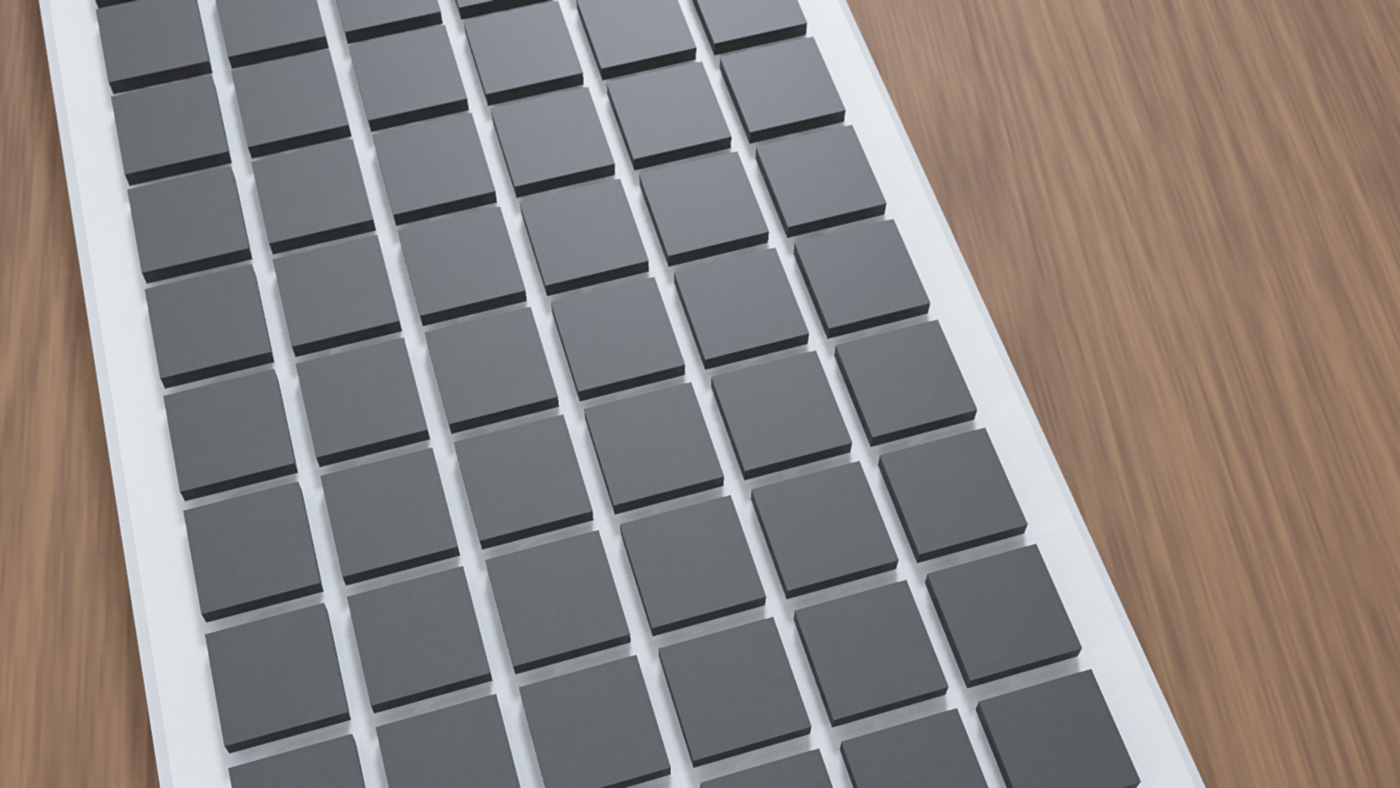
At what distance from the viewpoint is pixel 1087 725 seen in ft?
0.75

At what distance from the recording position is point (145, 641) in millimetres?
235

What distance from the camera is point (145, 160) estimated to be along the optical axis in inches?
10.67

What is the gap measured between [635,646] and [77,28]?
0.468 feet

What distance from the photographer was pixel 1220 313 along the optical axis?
280 mm

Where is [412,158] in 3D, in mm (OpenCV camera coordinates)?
(-45, -37, 272)

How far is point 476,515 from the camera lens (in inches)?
9.50

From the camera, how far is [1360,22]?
1.023 ft

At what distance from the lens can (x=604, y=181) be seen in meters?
0.27

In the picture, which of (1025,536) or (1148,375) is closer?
(1025,536)

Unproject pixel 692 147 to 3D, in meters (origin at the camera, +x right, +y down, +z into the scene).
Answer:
(-0.001, -0.039, 0.275)

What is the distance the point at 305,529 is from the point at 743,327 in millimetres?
69

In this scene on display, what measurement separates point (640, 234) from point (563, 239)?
12 mm

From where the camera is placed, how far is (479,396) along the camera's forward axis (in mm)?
251

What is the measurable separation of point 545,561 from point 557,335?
1.50 inches

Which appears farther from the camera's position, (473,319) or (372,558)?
(473,319)

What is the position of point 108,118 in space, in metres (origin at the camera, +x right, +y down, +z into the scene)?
(-0.094, -0.044, 0.279)

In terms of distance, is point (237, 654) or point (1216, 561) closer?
point (237, 654)

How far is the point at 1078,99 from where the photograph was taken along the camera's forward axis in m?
0.30

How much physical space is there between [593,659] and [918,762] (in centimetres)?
4.5

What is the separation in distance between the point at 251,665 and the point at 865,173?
117 millimetres
